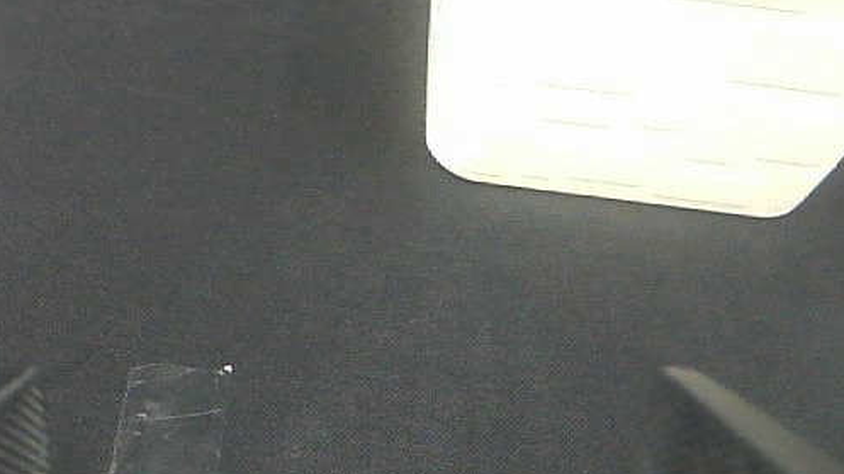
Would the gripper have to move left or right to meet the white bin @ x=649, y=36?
right
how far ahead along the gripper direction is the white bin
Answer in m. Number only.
0.268
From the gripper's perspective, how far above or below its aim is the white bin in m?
up 0.011
